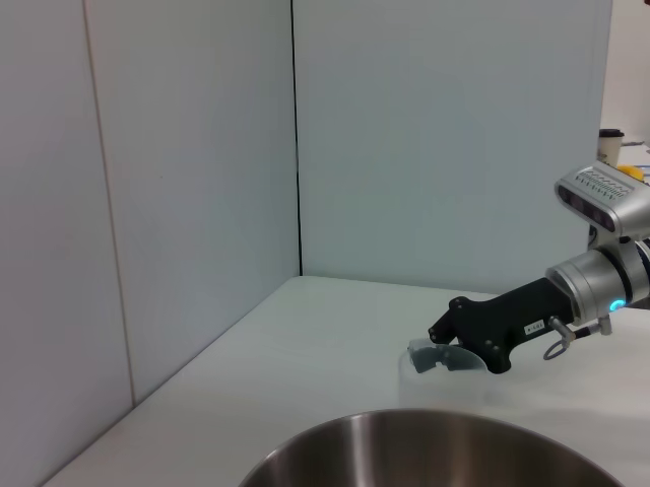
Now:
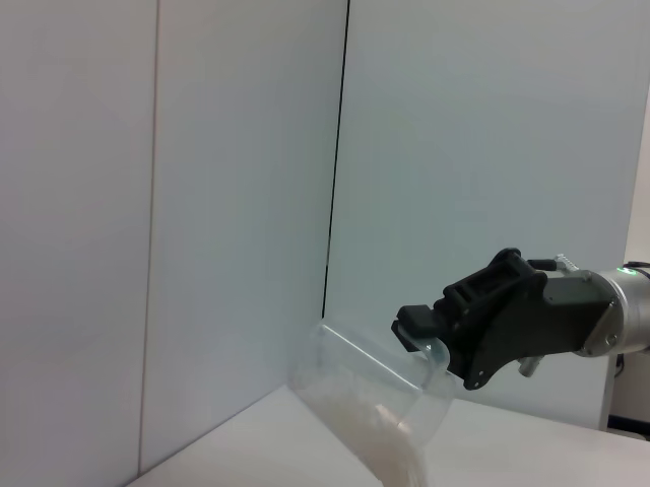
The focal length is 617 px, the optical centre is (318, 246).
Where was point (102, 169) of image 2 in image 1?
[39, 95]
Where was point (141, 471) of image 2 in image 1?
[136, 401]
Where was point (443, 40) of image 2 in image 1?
out of view
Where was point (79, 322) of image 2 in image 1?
[44, 263]
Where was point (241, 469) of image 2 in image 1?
[237, 386]
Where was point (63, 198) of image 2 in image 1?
[1, 132]
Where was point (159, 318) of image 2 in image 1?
[131, 248]
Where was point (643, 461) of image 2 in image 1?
[629, 330]
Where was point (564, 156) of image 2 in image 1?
[536, 28]
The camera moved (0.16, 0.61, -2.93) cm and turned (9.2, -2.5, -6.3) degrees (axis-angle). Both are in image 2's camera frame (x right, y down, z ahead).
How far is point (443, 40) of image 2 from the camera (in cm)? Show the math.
Match in image 1: out of view, so can't triangulate
Depth by eye ≈ 85.1 cm
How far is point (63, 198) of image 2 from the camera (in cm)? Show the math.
Match in image 1: (1, 132)
Lens distortion: small
Without the rotation = (1, 132) rotated by (-9.2, 2.5, 6.3) degrees = (49, 202)
Shift in x = 49 − 63 = -14 px
Pixels from centre = 49 − 318 = -269 px
Depth = (focal length × move right − pixels from centre × move ahead) ÷ shift = (617 × 0.16 − (-269) × (-2.93)) ÷ (-14) = (98.72 − 788.17) ÷ (-14) = -689.45 ÷ (-14) = 49.2 cm
